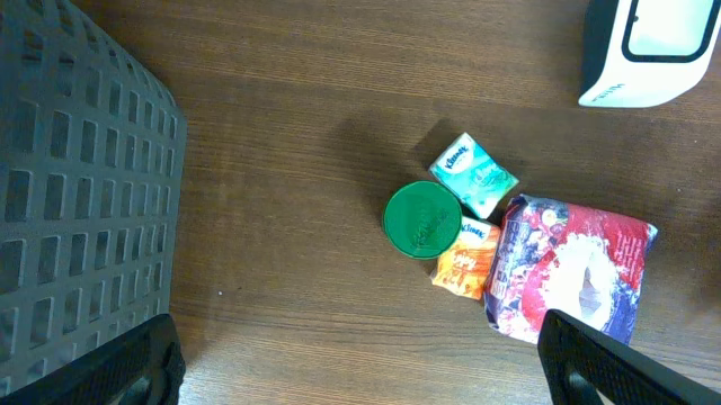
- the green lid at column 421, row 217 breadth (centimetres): 6
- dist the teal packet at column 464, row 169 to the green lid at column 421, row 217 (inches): 3
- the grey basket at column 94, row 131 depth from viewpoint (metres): 0.25
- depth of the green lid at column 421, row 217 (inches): 12
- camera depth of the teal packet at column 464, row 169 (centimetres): 36
